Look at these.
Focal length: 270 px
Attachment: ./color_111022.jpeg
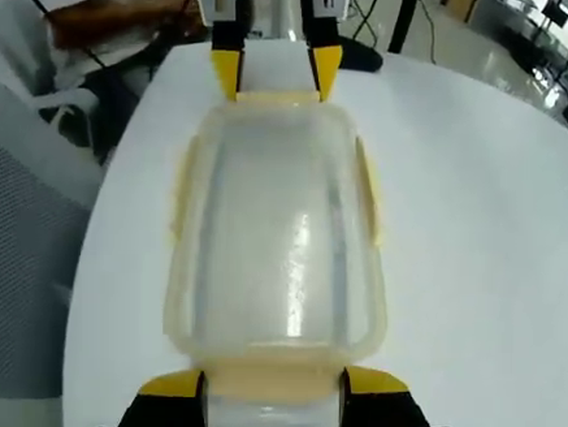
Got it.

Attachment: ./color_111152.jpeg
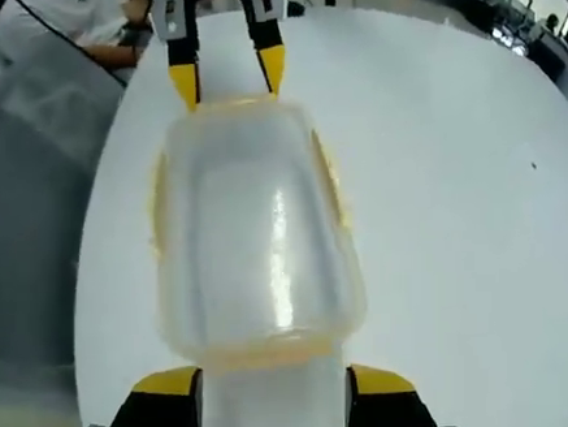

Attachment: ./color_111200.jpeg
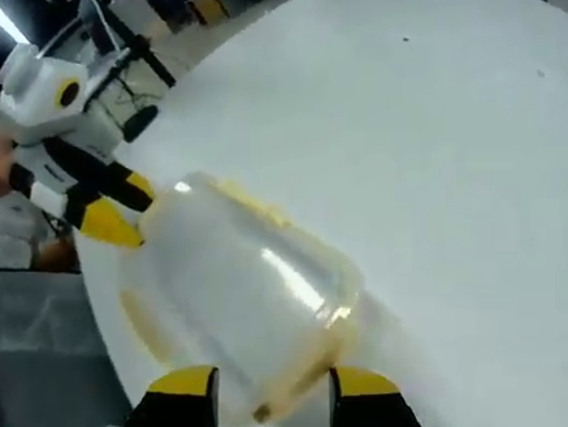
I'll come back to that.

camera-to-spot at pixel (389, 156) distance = 24 centimetres
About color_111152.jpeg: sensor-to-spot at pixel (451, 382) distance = 16 centimetres
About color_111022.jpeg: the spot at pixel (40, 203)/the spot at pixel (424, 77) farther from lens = The spot at pixel (424, 77)
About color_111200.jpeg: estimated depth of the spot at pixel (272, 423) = 16 centimetres
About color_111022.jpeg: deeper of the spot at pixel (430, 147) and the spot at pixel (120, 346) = The spot at pixel (430, 147)
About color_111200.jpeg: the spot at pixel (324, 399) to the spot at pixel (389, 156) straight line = 21 centimetres
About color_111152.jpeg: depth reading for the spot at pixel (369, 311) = 20 centimetres
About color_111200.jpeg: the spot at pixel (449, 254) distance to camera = 17 centimetres
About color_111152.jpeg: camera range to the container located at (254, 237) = 23 centimetres
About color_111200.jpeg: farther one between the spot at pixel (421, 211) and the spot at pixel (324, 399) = The spot at pixel (421, 211)
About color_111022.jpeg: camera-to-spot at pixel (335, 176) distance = 19 centimetres
